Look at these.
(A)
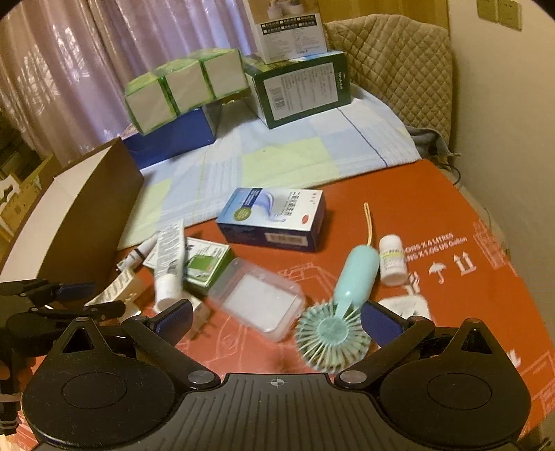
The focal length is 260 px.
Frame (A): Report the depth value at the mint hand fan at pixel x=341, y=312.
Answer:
Around 20.7cm.
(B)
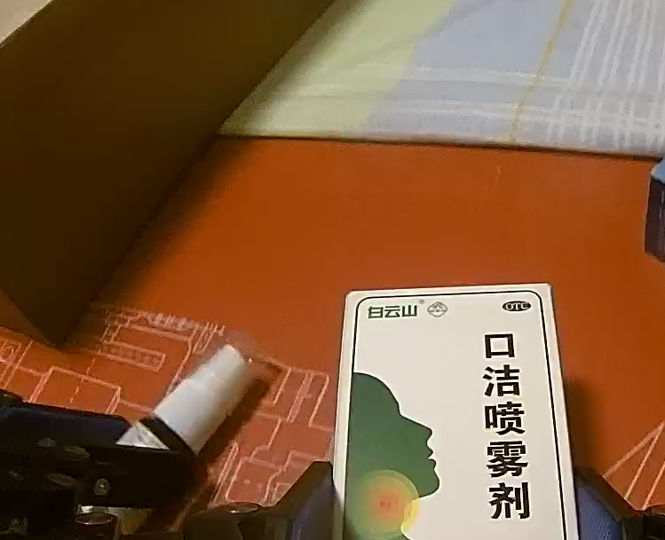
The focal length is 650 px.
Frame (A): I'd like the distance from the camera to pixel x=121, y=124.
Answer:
Around 135.4cm.
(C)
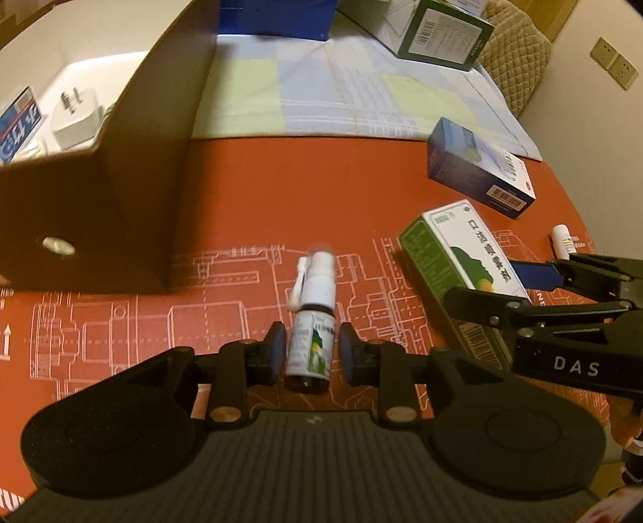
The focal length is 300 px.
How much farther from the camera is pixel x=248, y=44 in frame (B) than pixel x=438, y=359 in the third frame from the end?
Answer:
29.9cm.
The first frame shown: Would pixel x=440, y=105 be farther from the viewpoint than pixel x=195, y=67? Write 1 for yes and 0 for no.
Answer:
1
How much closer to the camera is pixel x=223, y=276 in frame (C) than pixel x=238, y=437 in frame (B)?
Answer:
4.3cm.
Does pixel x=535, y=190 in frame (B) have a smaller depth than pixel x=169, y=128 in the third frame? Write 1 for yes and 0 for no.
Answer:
0
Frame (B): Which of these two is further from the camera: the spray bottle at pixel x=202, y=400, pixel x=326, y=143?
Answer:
Pixel x=326, y=143.
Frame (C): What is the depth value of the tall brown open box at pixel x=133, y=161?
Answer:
Around 9.8cm.
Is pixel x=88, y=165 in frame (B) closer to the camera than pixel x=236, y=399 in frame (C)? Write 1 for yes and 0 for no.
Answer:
0
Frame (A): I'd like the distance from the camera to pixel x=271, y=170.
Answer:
Around 41.0cm.
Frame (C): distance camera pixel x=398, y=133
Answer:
Around 28.9cm.
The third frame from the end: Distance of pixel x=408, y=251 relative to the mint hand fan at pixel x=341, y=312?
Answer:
Around 12.0cm.
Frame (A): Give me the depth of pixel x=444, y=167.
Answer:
Around 76.6cm.
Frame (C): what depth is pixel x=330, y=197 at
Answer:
Around 23.4cm.
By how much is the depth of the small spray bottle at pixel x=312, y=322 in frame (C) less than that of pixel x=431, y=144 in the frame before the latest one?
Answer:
15.4cm.
